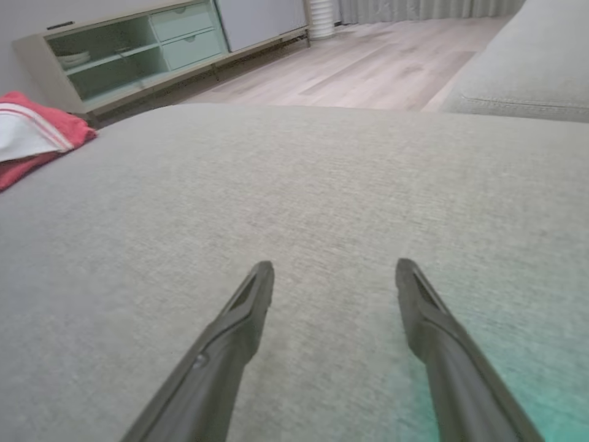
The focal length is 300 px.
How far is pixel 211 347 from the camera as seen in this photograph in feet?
0.238

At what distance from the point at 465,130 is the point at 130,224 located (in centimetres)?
23.4

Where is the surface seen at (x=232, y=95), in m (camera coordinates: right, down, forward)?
(-0.365, -0.754, 1.938)

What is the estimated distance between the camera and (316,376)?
0.093 meters

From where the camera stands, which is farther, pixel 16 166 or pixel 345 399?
pixel 16 166

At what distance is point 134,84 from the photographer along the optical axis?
1.868m

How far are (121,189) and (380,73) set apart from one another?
5.976 ft

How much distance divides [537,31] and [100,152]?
700mm

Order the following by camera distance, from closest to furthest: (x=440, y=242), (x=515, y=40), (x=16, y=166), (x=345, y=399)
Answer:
(x=345, y=399), (x=440, y=242), (x=16, y=166), (x=515, y=40)

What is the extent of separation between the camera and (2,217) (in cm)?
26.6

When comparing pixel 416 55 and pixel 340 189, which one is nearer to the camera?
pixel 340 189

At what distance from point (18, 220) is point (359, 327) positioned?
0.281m

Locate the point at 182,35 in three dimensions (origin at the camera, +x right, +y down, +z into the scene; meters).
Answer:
(-0.652, -1.089, 1.924)

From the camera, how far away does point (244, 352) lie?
80 millimetres

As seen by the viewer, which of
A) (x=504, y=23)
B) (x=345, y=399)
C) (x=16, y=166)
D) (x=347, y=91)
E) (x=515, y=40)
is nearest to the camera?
(x=345, y=399)

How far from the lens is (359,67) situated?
194.1 centimetres

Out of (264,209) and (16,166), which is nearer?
(264,209)

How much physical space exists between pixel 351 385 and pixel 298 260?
0.059 m

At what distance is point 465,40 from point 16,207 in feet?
8.463

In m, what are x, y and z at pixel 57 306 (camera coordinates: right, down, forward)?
(-0.116, 0.042, 0.156)

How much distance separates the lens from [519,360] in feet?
0.259

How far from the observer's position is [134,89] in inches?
71.51

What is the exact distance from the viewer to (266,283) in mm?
99
